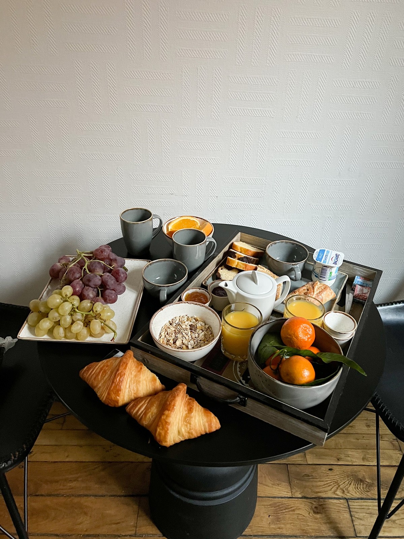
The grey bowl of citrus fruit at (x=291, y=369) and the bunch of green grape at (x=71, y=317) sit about 43cm from each other.
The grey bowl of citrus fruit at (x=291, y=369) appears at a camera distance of 83cm.
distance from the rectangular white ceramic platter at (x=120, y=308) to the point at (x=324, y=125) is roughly 73cm
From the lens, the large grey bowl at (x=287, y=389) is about 82cm away.
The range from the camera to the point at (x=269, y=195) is 149cm.
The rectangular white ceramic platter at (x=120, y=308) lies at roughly 108cm from the camera.
